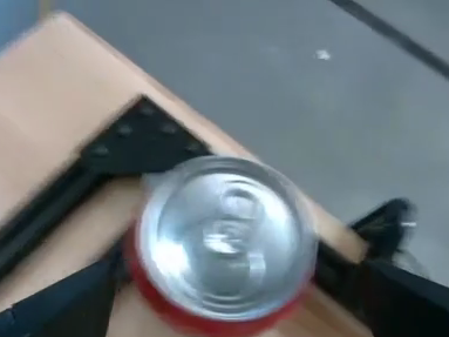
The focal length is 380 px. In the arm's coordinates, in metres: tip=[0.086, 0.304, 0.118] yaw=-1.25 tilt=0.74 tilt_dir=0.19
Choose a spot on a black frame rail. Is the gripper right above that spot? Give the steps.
Black frame rail: pixel (28, 245)
Where the gripper would land: (238, 280)
Offset right in the image ≈ -0.100 m
Offset up in the image ≈ 0.039 m
Image right, in the arm's axes = (cos(yaw), sin(yaw)) = (cos(-1.25), sin(-1.25)) = (0.315, -0.949)
Image up, in the arm's axes = (-sin(yaw), cos(yaw)) = (0.949, 0.315)
Move = offset right × image right + offset up × image up = -0.100 × (0.315, -0.949) + 0.039 × (0.949, 0.315) = (0.006, 0.107) m
New position = tip + move = (0.086, 0.304) + (0.006, 0.107) = (0.092, 0.411) m
Length of the move = √(0.006² + 0.107²) = 0.107 m
Lined up (within 0.02 m)? 0.107 ≥ 0.02, so no
